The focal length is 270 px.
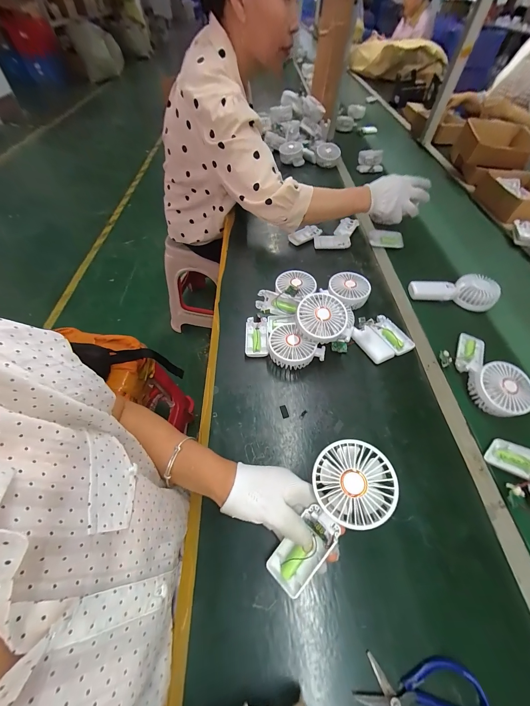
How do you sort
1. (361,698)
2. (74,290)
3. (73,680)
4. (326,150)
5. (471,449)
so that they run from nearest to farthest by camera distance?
(73,680) < (361,698) < (471,449) < (326,150) < (74,290)

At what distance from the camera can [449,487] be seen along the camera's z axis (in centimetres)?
38.1

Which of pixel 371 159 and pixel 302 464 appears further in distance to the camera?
pixel 371 159

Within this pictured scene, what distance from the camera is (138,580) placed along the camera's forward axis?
230 millimetres

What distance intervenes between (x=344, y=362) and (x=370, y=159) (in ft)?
3.071

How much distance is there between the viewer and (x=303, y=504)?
317mm

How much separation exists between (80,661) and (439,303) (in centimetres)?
75.6

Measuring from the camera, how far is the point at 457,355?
514mm

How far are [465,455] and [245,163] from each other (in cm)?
72.0

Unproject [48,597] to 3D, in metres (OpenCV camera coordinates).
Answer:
(-0.143, 0.162, 0.176)

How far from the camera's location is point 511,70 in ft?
4.207

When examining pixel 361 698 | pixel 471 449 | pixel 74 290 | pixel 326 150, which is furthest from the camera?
pixel 74 290

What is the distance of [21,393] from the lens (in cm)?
20.1

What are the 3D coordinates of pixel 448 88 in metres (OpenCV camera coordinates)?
(0.755, -1.091, 1.096)

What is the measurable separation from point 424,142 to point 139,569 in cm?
176.0

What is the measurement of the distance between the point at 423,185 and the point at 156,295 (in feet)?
4.669

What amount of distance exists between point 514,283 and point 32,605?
1082 mm

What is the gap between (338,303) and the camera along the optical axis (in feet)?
1.546

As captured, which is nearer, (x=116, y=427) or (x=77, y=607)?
(x=77, y=607)

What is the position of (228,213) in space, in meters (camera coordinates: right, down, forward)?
(-0.110, -0.424, 0.808)

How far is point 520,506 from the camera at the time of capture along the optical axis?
0.364m

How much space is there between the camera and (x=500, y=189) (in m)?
0.848
